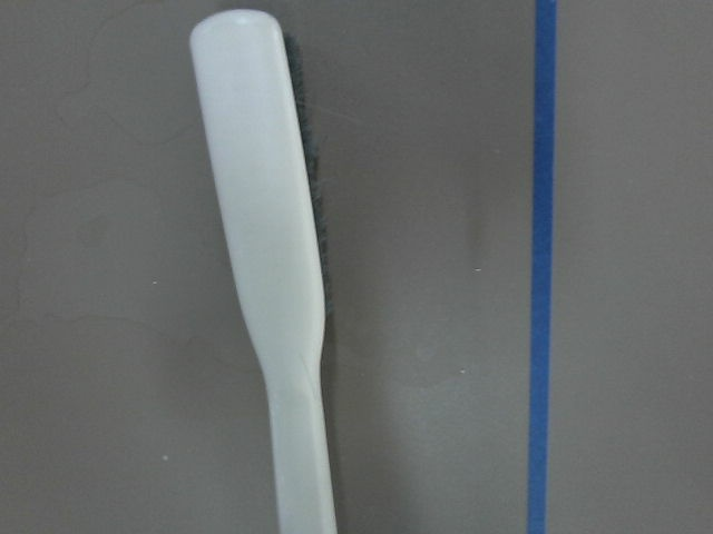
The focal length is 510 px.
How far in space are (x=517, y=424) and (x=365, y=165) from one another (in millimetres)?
162

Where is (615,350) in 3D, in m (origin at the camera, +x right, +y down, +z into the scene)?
(0.136, 0.045, 0.271)

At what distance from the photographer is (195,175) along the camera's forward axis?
0.268m

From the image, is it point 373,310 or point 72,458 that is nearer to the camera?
point 373,310

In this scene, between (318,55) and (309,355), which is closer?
(309,355)

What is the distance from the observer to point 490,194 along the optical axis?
0.855 ft

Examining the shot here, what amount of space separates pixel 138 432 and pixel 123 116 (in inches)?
6.91

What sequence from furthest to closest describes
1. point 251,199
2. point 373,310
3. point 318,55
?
point 373,310
point 318,55
point 251,199

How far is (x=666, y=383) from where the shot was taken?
27.3 cm

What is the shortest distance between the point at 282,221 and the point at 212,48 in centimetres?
7.5

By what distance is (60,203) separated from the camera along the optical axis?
275 mm

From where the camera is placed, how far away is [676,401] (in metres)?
0.274

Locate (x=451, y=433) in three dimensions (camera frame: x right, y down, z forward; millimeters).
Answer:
(52, 93, 284)

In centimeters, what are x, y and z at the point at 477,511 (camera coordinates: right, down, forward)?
(6.8, 13.9, 29.2)

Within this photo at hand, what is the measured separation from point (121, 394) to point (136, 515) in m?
0.077

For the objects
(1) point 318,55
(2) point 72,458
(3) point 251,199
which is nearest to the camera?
(3) point 251,199

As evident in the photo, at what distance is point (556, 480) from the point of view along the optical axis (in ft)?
0.936

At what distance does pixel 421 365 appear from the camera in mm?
279

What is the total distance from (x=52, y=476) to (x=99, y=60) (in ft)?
0.782

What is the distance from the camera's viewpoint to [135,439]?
0.972 feet

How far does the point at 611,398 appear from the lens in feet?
0.905

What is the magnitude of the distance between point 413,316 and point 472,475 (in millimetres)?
98

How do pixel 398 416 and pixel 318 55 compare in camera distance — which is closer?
pixel 318 55
